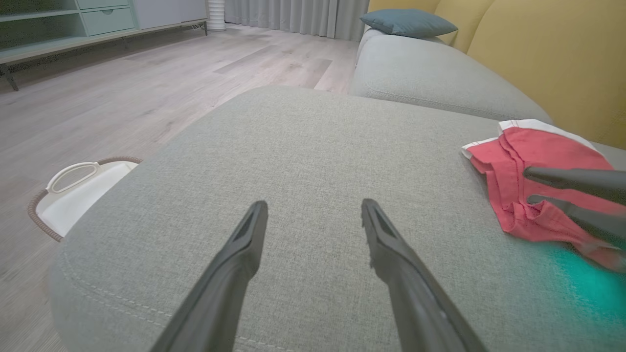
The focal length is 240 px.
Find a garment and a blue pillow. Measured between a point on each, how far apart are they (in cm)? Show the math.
Garment: at (531, 144), depth ≈ 24.8 cm
Blue pillow: at (409, 22), depth ≈ 144.6 cm
Offset across the image ≈ 103.6 cm
Depth offset = 144.6 − 24.8 = 119.8 cm
Total distance = √(offset across the image² + depth offset²) = √(103.6² + 119.8²) = 158.4 cm
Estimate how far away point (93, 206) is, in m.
0.234
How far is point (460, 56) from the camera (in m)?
1.080
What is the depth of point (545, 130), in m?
0.258
